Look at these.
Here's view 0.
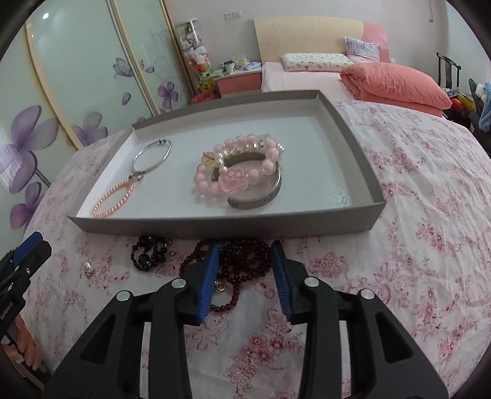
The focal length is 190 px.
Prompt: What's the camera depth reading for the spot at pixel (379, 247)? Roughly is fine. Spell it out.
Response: eleven centimetres

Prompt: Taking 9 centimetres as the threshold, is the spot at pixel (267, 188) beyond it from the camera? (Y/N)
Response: Y

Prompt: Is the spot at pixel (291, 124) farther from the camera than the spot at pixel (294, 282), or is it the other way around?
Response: the spot at pixel (291, 124)

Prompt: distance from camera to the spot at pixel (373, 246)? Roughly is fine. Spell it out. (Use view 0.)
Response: eleven centimetres

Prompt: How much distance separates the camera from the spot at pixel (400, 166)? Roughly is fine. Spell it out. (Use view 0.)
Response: fifteen centimetres

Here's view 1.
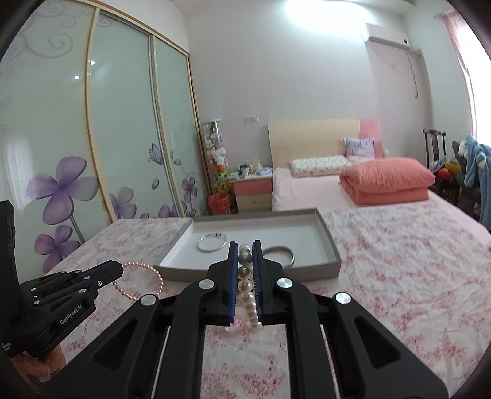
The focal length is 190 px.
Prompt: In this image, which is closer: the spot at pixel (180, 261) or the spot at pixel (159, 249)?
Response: the spot at pixel (180, 261)

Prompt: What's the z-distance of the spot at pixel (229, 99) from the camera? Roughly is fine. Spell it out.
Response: two hundred fifteen centimetres

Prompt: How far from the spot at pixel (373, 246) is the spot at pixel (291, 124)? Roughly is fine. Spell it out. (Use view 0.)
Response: eighteen centimetres

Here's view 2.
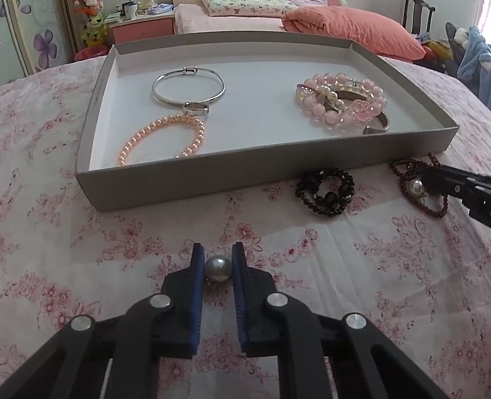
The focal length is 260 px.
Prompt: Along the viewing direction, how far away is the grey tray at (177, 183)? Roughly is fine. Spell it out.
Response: thirteen centimetres

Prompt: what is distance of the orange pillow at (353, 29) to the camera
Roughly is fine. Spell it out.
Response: ninety-three centimetres

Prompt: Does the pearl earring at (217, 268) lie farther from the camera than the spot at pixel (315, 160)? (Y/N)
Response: N

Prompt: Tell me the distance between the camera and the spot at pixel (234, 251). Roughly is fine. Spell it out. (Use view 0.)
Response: thirteen centimetres

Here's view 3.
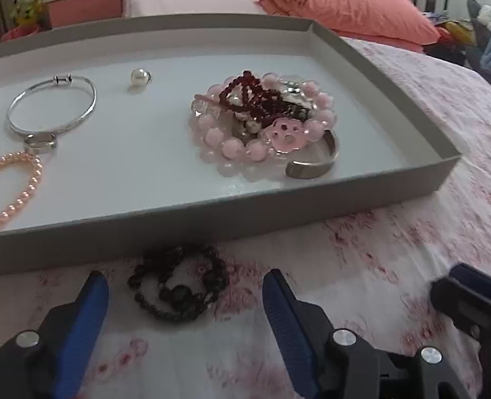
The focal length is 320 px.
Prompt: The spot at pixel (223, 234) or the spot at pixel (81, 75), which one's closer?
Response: the spot at pixel (223, 234)

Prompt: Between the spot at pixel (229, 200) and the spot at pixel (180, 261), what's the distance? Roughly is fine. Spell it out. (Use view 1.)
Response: one hundred eighty-five centimetres

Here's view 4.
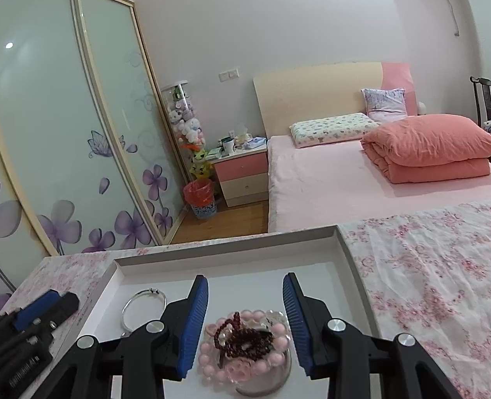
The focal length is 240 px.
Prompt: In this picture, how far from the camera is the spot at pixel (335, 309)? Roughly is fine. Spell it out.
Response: twenty centimetres

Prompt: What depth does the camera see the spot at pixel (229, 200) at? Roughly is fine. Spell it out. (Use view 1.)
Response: two hundred twenty-one centimetres

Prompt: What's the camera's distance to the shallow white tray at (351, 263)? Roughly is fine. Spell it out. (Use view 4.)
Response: twenty-one centimetres

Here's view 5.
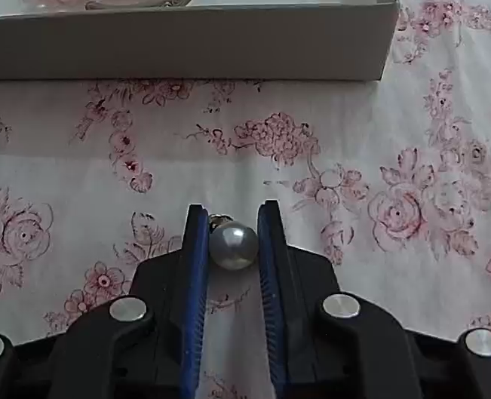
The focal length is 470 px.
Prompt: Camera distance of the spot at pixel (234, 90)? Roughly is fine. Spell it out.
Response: sixteen centimetres

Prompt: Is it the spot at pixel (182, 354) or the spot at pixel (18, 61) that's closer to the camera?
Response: the spot at pixel (182, 354)

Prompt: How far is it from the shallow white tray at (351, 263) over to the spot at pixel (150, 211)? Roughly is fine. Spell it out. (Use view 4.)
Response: one hundred sixty-six centimetres

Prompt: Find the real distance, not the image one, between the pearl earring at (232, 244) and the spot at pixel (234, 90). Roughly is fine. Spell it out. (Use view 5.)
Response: six centimetres

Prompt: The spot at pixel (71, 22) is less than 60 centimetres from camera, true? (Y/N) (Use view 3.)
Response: N

